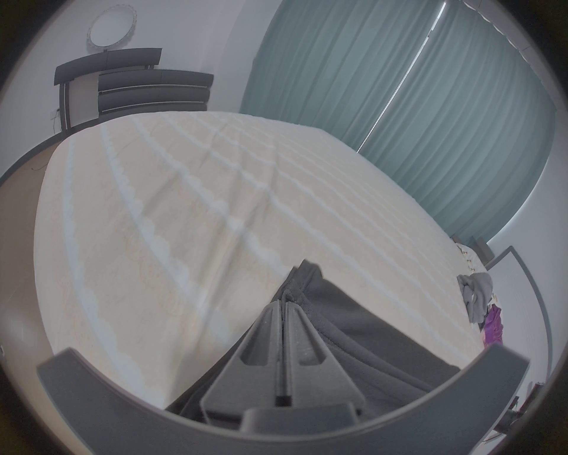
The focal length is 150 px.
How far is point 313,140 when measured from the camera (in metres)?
0.597

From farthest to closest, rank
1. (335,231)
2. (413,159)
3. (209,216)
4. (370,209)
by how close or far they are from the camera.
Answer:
(413,159), (370,209), (335,231), (209,216)

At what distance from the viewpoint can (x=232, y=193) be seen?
184 millimetres

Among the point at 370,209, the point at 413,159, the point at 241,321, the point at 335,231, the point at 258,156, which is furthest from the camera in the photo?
the point at 413,159

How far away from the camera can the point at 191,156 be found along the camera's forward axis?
7.93 inches

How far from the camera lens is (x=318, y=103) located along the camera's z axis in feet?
3.957

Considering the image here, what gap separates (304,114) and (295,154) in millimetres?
1366

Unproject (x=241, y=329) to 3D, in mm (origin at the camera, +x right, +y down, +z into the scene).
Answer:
(-29, 73, 95)

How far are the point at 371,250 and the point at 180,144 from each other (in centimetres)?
36.2

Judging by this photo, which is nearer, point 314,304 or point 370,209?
point 314,304

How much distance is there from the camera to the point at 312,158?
15.95 inches

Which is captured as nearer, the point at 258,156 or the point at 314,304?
the point at 314,304

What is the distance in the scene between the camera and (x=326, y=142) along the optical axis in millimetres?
689

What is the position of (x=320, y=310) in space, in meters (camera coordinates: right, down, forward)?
(0.034, 0.074, 0.124)

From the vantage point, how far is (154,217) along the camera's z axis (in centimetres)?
11.9

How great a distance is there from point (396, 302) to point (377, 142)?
143.8 cm

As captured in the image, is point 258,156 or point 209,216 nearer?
point 209,216

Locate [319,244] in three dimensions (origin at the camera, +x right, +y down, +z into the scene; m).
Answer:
(0.045, 0.021, 0.186)

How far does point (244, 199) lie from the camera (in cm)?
18.5

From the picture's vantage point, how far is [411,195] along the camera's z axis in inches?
44.77

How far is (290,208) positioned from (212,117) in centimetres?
38.6

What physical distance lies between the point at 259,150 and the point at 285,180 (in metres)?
0.110

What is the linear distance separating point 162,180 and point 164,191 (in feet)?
0.064
